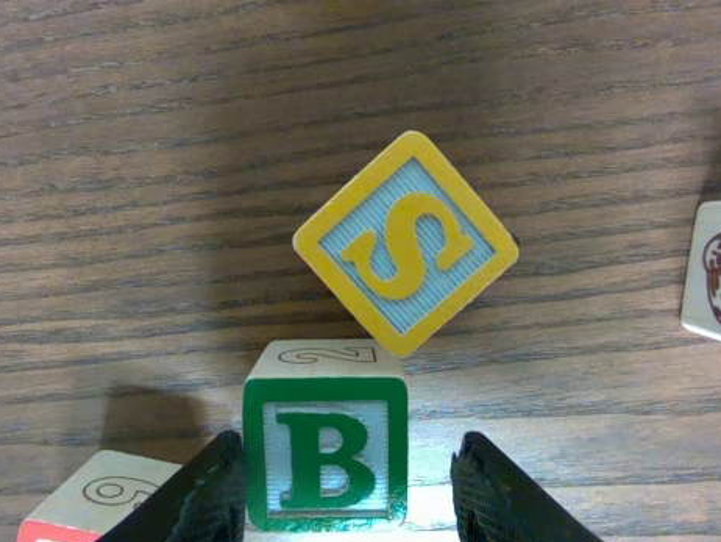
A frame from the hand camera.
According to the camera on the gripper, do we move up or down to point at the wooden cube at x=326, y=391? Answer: Needs to go up.
